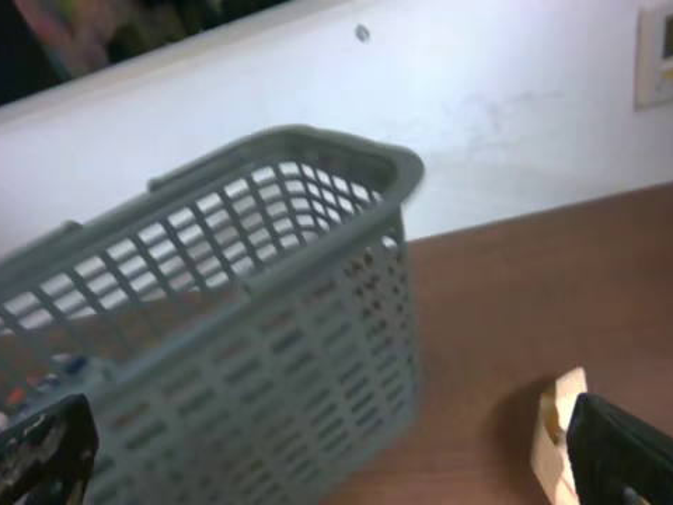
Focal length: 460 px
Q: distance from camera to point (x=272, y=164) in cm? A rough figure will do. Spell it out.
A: Fifty-four centimetres.
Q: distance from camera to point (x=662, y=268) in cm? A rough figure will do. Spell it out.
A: Fifty-six centimetres.
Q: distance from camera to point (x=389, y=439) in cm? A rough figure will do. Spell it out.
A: Forty-seven centimetres.
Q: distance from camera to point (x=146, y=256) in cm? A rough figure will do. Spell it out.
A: Fifty-one centimetres.
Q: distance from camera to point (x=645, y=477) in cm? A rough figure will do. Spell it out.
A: Seven centimetres.
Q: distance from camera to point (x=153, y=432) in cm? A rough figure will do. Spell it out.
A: Thirty centimetres.
